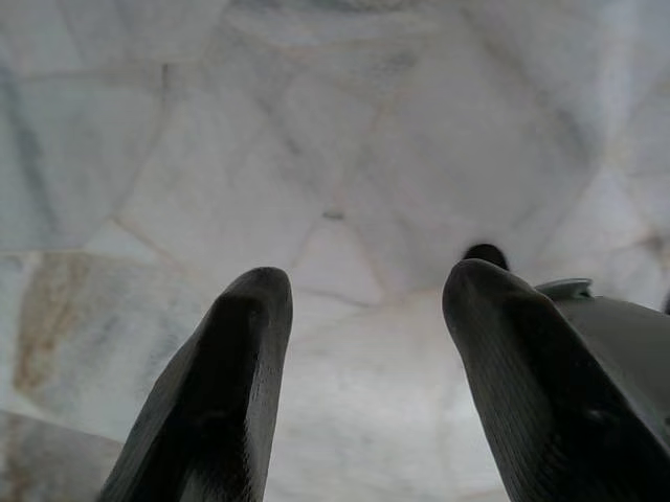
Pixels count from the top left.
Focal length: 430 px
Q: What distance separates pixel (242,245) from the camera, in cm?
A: 69.2
